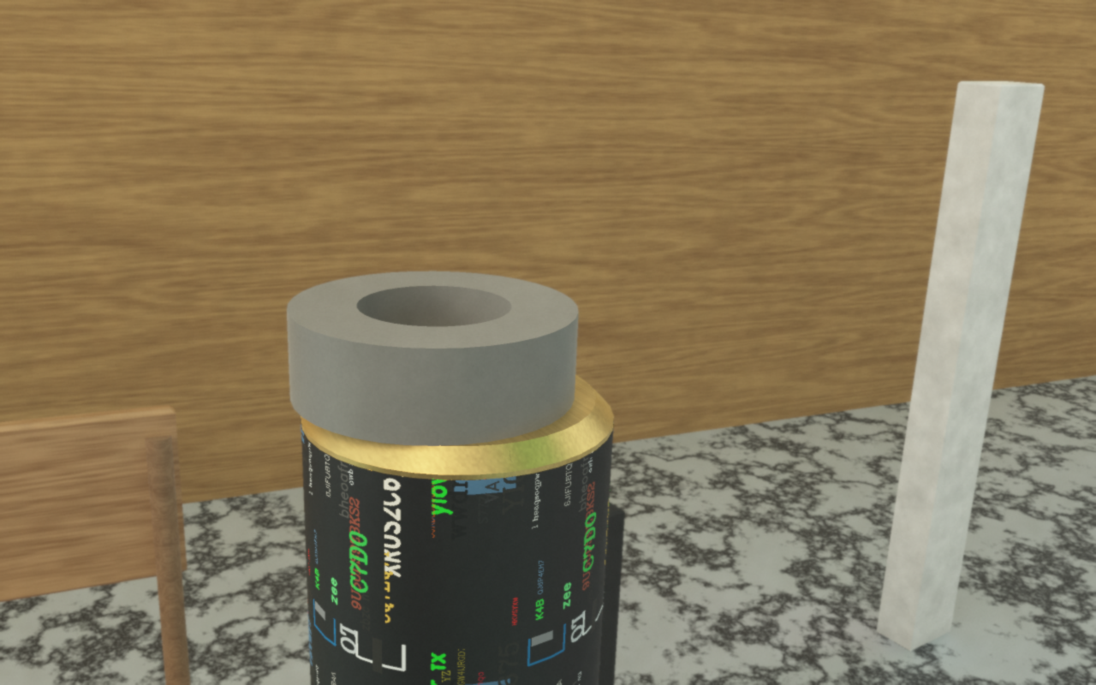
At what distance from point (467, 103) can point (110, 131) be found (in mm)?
899

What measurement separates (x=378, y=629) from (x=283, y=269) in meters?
2.618

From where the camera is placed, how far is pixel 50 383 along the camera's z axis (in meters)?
2.572

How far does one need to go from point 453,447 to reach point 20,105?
100.21 inches

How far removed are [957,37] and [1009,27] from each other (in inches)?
8.71

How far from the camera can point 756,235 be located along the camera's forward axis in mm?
3299

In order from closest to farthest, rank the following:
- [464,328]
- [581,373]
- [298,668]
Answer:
[464,328] → [298,668] → [581,373]

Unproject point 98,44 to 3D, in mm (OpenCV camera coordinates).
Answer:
(-1040, -688, 2401)

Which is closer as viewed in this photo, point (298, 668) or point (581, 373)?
point (298, 668)

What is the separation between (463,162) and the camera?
2.838 metres

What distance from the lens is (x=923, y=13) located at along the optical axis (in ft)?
10.868

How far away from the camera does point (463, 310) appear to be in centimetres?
23.2

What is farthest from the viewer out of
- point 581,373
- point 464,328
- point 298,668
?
point 581,373

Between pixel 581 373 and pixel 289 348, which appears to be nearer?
pixel 289 348

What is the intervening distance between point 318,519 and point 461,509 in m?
0.034

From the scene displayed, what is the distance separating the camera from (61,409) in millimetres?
2600

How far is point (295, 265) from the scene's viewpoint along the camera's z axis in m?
2.734

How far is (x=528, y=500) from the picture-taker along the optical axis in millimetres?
196

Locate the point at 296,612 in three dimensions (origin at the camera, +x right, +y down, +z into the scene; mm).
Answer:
(-559, 601, 2312)

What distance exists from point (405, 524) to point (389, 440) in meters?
0.016

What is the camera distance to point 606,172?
3022mm

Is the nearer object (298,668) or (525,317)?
(525,317)

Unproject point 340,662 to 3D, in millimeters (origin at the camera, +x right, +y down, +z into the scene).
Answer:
(-42, 65, 212)
